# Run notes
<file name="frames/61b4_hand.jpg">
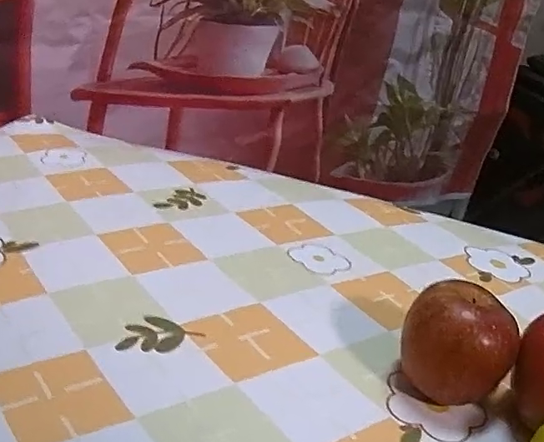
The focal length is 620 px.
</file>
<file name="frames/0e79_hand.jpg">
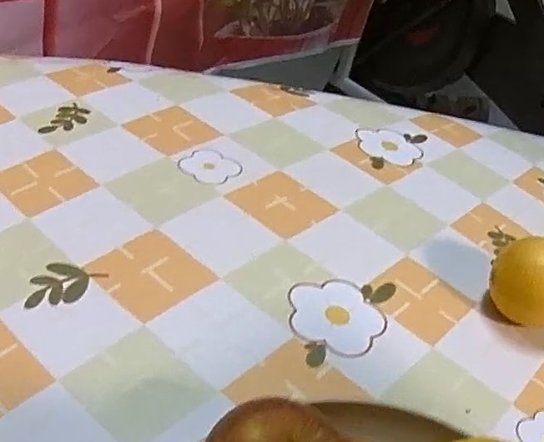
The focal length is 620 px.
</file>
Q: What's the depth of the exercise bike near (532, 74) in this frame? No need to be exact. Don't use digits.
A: one hundred twenty-six centimetres
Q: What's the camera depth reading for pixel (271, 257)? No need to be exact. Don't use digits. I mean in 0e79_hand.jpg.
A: thirty-six centimetres
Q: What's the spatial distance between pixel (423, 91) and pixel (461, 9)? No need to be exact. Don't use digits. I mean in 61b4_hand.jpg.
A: eighteen centimetres
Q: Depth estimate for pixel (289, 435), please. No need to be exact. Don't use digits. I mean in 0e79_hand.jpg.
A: twenty-one centimetres
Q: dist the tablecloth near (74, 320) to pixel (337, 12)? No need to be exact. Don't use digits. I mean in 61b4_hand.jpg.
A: eighty centimetres
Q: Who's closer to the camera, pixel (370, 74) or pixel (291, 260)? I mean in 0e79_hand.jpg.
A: pixel (291, 260)
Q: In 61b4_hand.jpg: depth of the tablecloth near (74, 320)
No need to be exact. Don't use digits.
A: thirty-two centimetres
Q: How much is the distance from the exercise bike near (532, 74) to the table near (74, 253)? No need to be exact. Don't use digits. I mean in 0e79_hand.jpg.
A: one hundred nineteen centimetres
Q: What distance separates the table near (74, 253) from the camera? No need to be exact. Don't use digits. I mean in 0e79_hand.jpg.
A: thirty-four centimetres
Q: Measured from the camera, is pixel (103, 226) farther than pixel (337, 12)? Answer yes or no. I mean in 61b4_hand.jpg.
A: no
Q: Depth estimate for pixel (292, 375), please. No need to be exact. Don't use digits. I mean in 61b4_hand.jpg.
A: thirty-one centimetres
